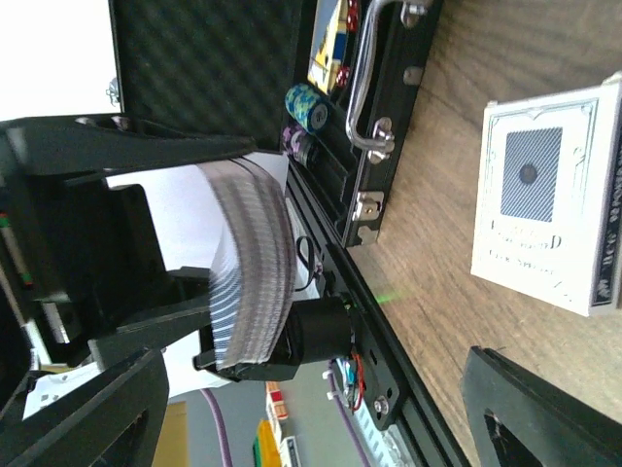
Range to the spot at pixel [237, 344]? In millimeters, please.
115mm
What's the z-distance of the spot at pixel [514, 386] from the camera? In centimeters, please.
7.1cm
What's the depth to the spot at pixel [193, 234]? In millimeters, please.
624mm
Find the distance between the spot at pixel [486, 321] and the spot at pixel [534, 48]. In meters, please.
0.150m
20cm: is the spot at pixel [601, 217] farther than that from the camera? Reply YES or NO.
NO
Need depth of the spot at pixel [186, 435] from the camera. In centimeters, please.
275.3cm
